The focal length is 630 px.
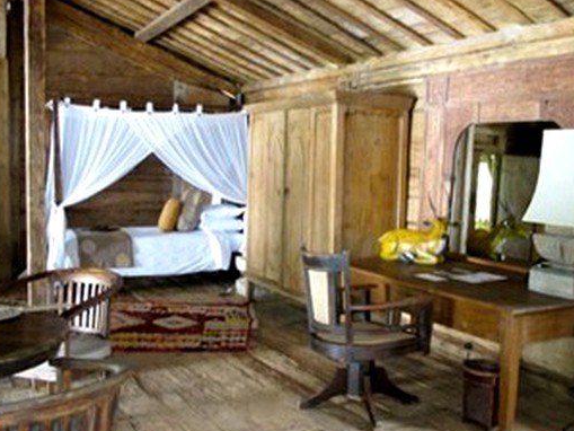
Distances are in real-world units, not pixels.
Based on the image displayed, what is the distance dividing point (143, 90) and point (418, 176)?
3899 millimetres

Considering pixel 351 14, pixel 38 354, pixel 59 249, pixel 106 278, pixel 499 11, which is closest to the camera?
pixel 38 354

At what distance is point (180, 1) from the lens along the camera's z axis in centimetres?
553

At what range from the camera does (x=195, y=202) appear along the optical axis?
680cm

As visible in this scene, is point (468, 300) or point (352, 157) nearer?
point (468, 300)

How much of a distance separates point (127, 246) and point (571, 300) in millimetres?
4180

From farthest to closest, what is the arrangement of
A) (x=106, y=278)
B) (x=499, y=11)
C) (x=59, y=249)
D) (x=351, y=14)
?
(x=59, y=249)
(x=351, y=14)
(x=499, y=11)
(x=106, y=278)

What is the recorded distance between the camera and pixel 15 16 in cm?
669

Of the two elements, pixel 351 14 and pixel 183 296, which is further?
pixel 183 296

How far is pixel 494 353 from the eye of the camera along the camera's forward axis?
410cm

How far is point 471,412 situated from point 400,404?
420 millimetres

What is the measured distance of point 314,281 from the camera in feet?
10.6

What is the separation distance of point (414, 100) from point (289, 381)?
2.31 metres

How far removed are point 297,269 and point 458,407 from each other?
1945 millimetres

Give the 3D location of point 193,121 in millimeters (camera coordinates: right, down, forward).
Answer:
(-998, -1003, 6631)

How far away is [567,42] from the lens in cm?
362

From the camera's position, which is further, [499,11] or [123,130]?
[123,130]

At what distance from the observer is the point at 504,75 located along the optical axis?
13.0ft

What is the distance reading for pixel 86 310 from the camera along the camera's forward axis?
2898 mm

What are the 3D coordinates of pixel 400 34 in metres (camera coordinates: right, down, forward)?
(0.83, -1.32, 4.60)

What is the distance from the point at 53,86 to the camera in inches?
271

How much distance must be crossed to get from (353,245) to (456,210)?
2.59ft

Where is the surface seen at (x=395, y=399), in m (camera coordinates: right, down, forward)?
(0.61, 1.05, 3.59)
